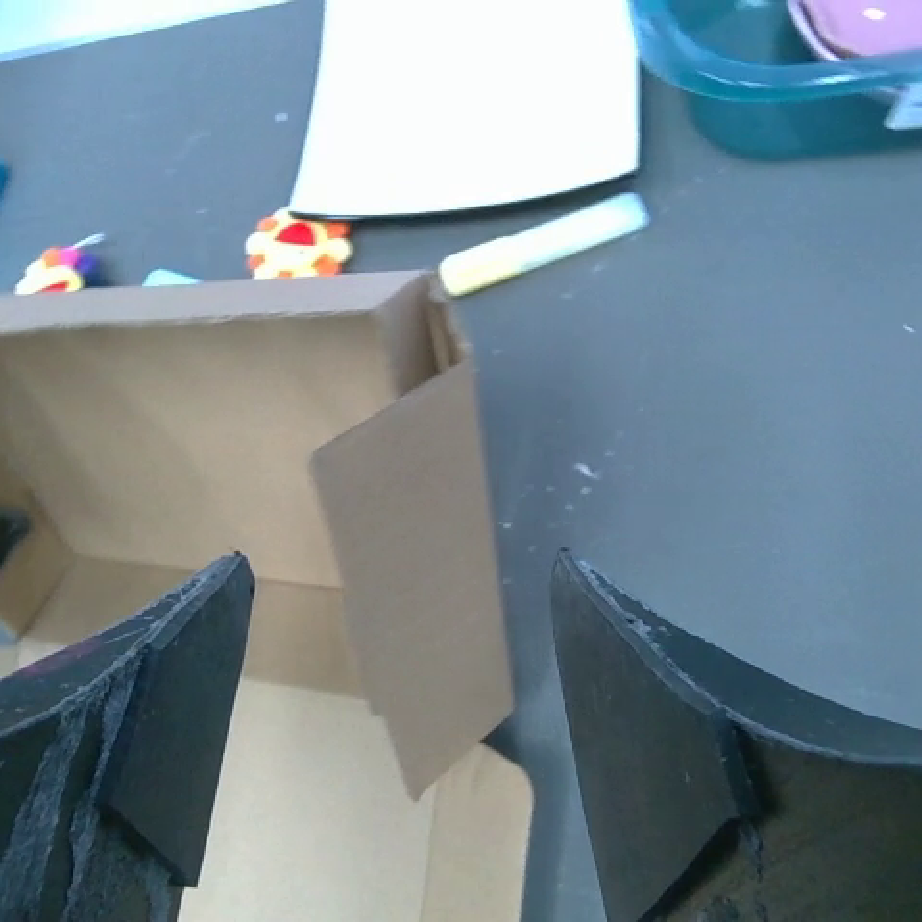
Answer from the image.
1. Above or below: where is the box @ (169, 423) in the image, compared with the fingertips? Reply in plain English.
In the image, the box @ (169, 423) is above the fingertips.
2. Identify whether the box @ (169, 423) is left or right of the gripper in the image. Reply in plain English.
Left, as far as I can tell.
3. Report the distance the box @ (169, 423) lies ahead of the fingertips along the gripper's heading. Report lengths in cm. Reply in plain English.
Estimated 16.3cm.
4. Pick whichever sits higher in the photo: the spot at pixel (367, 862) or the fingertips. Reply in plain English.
In the photo, the fingertips appear higher than the spot at pixel (367, 862).
